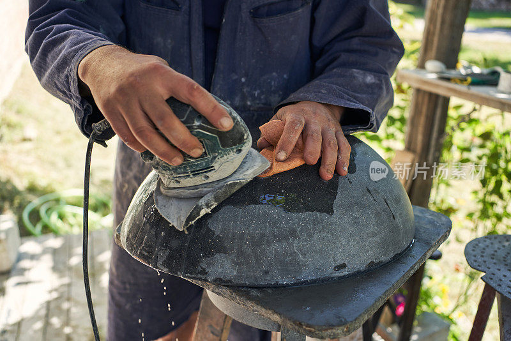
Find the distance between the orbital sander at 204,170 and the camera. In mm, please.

791

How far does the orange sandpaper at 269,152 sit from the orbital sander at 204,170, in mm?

117

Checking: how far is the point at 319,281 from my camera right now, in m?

0.790

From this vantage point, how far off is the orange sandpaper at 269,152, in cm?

87.1

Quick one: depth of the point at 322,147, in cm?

86.1

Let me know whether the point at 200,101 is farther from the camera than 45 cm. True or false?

True

